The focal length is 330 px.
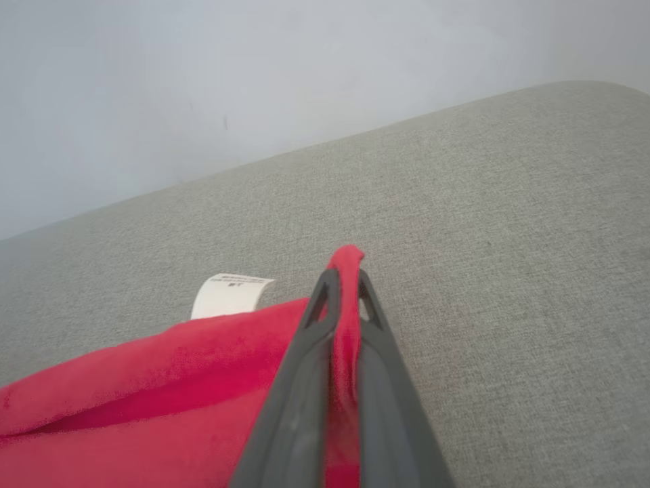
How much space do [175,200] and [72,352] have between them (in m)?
0.149

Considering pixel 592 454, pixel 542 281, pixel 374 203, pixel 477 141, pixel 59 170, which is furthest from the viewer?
pixel 59 170

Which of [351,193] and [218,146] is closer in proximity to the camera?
[351,193]

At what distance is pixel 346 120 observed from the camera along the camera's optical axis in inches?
18.43

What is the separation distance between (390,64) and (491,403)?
41.2cm

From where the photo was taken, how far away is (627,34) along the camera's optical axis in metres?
0.375

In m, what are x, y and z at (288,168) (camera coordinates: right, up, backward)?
(-0.031, 0.065, -0.298)

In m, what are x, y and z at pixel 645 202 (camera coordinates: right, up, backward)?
(0.177, 0.024, -0.166)

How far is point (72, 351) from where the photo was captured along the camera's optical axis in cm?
20.2

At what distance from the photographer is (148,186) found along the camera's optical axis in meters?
0.546

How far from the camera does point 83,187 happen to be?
1.803ft

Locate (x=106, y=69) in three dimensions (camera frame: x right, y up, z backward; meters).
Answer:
(-0.267, 0.214, -0.440)

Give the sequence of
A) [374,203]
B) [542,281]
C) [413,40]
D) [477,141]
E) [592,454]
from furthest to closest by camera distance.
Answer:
[413,40], [477,141], [374,203], [542,281], [592,454]

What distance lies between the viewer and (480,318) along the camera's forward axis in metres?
0.146

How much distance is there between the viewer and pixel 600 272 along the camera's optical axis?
14.4 cm

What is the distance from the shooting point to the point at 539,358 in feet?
0.415

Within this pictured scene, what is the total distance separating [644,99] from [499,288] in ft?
0.780

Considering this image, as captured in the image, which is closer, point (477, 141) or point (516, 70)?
point (477, 141)

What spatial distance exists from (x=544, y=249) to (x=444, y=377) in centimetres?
8.9

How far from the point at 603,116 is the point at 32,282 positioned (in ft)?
1.501

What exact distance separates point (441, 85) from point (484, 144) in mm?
227

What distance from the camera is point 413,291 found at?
166 mm

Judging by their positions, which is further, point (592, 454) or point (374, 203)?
point (374, 203)
